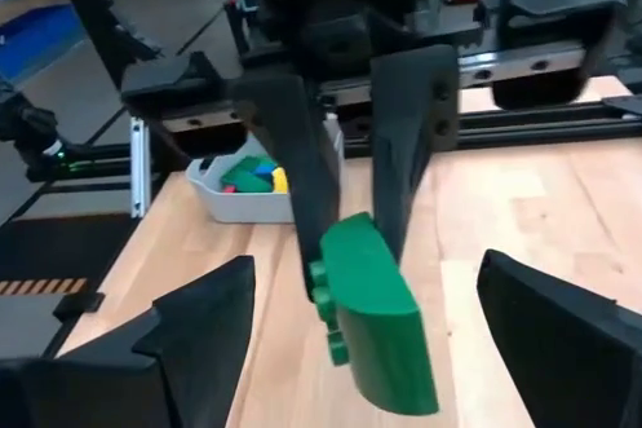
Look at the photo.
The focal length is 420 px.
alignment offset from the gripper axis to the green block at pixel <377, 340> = 0.1 centimetres right, 1.0 centimetres down
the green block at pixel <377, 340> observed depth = 9.7 centimetres
